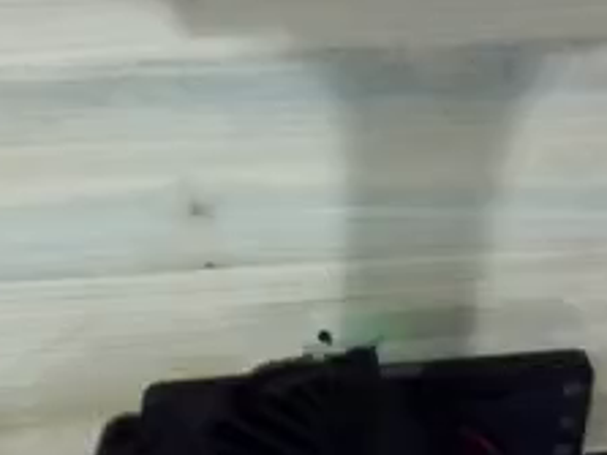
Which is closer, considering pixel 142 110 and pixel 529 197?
pixel 142 110

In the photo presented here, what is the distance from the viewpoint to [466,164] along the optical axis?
38.0 centimetres

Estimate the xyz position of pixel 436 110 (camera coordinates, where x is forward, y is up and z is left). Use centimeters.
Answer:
(36.7, 4.3, -5.0)

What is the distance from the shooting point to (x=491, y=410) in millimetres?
440

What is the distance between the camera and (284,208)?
1.278 ft

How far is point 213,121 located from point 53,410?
0.165 meters

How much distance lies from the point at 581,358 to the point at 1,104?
0.262m

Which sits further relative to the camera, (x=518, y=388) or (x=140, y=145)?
(x=518, y=388)

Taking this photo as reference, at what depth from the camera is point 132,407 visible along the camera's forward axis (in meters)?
0.446

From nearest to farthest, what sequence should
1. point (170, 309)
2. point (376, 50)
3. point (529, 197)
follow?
point (376, 50), point (529, 197), point (170, 309)

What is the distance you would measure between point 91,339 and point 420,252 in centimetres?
14.4

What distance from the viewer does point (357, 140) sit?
0.373 m

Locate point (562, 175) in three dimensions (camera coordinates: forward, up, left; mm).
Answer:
(384, 20, -102)

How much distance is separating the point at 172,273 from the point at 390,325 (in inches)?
3.75

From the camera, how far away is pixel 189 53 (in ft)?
1.152

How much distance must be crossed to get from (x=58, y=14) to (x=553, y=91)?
0.175 meters

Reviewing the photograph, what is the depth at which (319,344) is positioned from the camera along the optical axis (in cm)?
42.9

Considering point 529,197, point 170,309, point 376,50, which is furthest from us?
point 170,309

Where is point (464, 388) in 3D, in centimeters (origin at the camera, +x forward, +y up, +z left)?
(43.3, -7.2, -7.2)

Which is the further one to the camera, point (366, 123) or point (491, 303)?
point (491, 303)

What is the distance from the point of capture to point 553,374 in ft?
1.422

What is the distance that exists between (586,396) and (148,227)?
0.211m

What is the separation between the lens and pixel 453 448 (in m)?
0.442
